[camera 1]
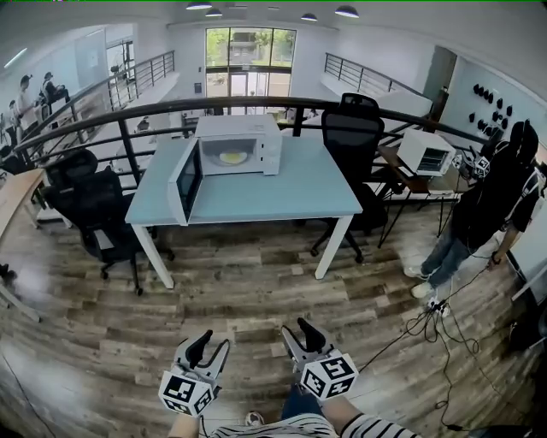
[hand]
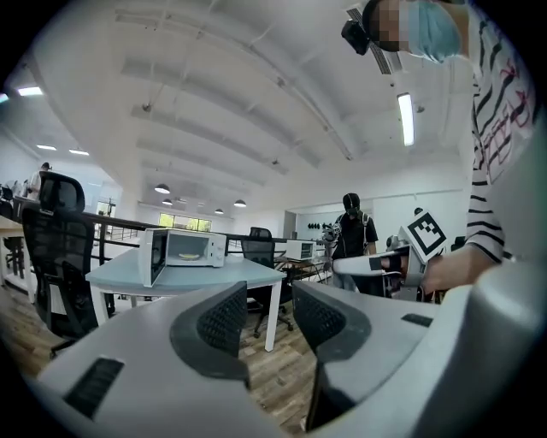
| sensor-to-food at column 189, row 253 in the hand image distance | 0.84 m |
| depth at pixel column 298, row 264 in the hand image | 1.61 m |
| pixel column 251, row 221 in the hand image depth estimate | 6.05 m |
